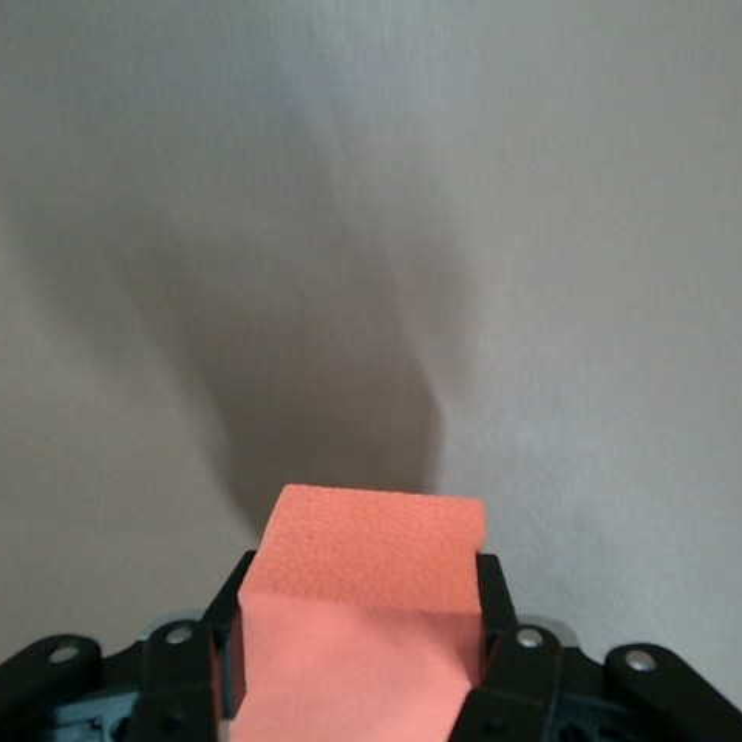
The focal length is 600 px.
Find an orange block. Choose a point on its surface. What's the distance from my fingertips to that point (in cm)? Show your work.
Where the fingertips would meet: pixel (370, 604), depth: about 16.4 cm
Orange block: pixel (360, 588), depth: about 13.4 cm
Forward = object depth - fingertip depth = 13.4 - 16.4 = -3.0 cm
Right of the fingertips: about 0.0 cm
Down from the fingertips: about -1.5 cm
Distance = sqrt(forward^2 + right^2 + down^2) = sqrt((-3.0)^2 + 0.0^2 + (-1.5)^2) = 3.4 cm
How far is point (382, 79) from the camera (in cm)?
18.4
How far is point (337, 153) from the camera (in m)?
0.189
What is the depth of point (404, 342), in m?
0.205
